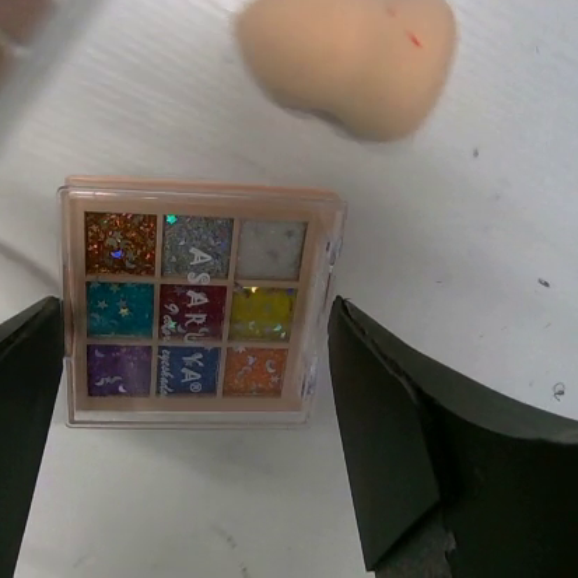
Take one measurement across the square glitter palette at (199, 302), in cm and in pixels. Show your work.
Physical size ~ 6.9 cm
Endpoints: (66, 301), (328, 304)
Size in pixels = sqrt((328 - 66)**2 + (304 - 301)**2) = 262 px
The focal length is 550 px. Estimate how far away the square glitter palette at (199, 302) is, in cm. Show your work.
Depth = focal length * physical size / size in pixels = 550 * 6.9 / 262 = 14.5 cm
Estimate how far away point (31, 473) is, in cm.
12.0
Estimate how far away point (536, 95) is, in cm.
16.1
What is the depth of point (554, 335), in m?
0.187
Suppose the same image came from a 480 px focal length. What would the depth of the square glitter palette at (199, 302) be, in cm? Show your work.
Depth = focal length * physical size / size in pixels = 480 * 6.9 / 262 = 12.6 cm
